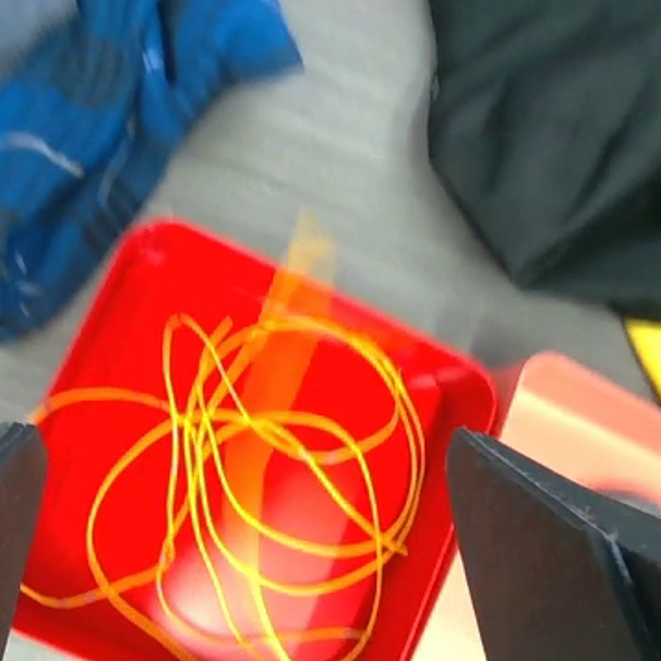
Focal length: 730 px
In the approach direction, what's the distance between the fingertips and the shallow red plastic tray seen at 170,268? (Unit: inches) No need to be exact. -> ~7 in.
